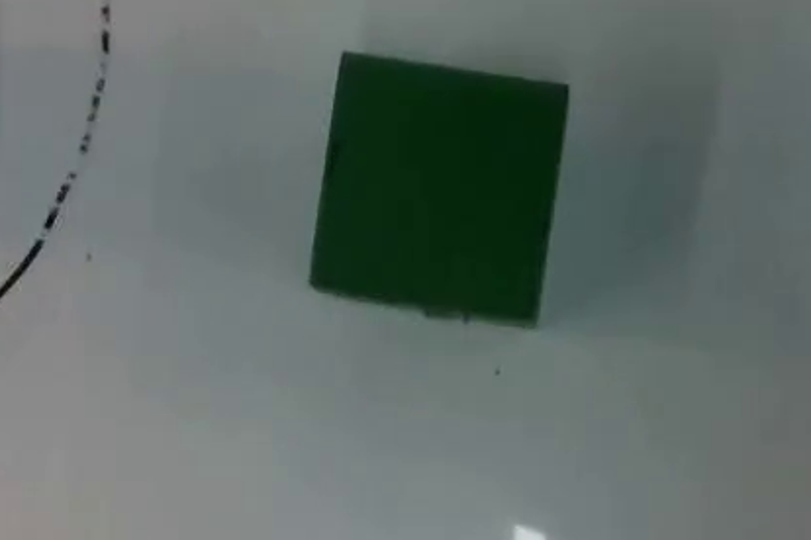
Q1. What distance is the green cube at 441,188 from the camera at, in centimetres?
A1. ~24.4 centimetres

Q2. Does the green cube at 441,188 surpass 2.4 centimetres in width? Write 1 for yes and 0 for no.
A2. 1

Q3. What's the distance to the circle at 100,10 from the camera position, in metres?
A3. ~0.303 metres

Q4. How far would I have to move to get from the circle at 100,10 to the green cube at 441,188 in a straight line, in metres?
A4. ~0.118 metres

